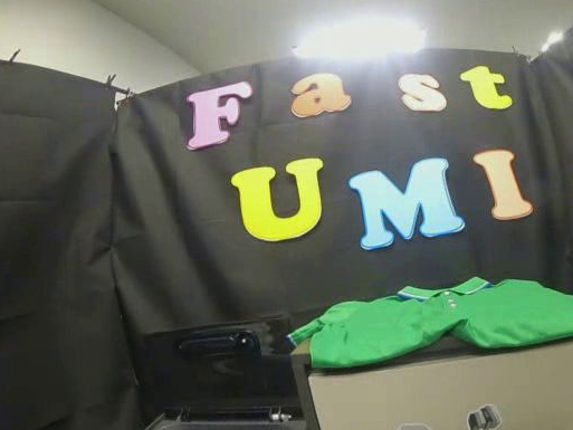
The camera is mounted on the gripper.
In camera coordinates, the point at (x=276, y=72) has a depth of 1.48 metres.
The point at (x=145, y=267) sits 1.20 metres from the camera.
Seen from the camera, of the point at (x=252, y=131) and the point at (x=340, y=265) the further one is the point at (x=252, y=131).
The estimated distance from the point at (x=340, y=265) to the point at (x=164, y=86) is 1.21 metres.
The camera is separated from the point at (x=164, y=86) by 1.51 metres.
